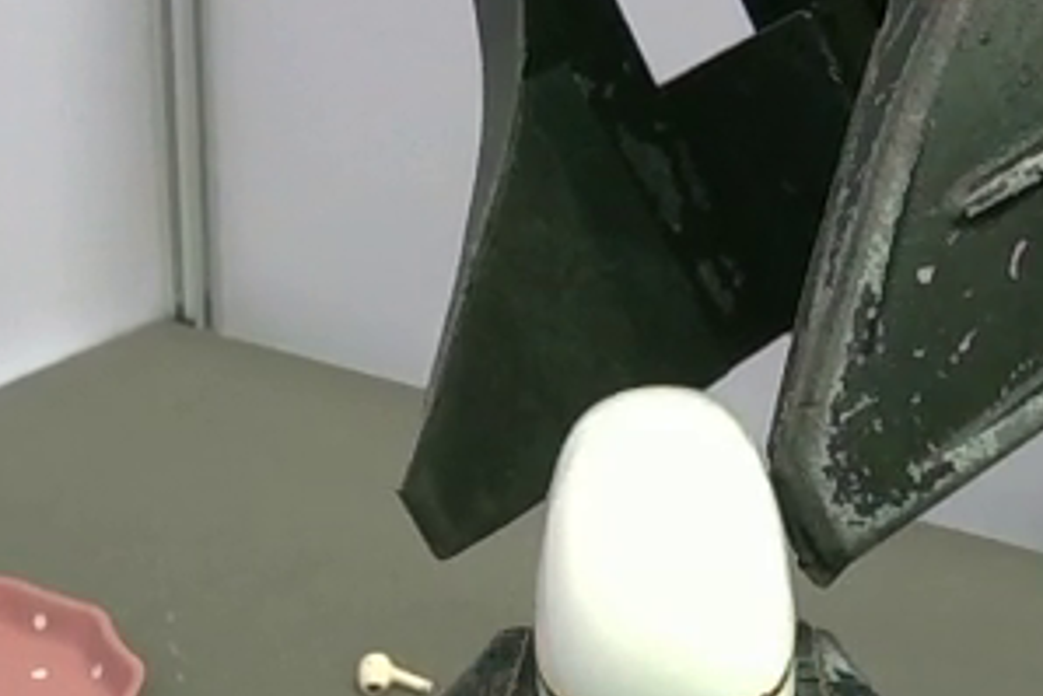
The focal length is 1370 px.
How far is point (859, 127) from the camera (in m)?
0.135
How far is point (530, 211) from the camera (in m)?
0.217
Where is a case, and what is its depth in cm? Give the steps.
Location: (666, 662)
Opposite edges: (537, 662), (792, 662)
Apparent span = 792 − 537 = 255 px
True span ≈ 2.1 cm
Distance = focal length × true span ÷ apparent span = 1370 × 2.1 ÷ 255 = 11.3 cm
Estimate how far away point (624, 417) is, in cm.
12.6
